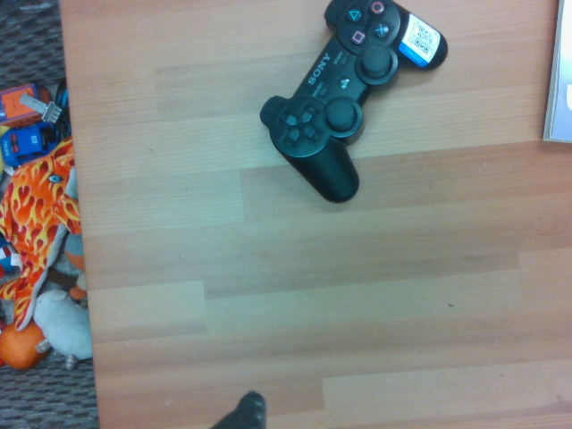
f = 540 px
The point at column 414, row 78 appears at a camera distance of 430 mm.
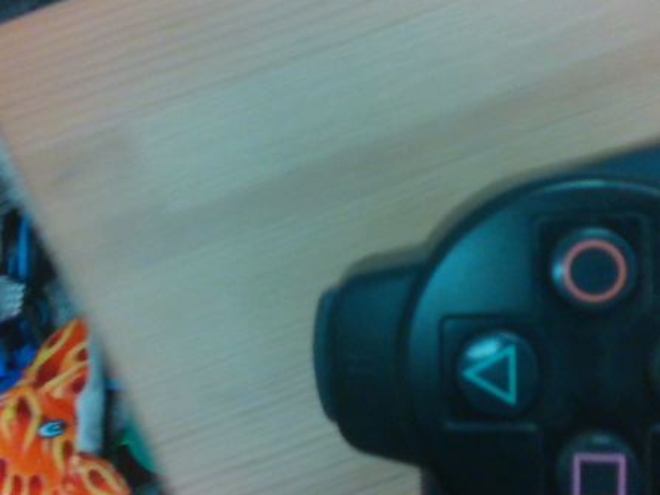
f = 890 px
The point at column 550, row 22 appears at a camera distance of 247 mm.
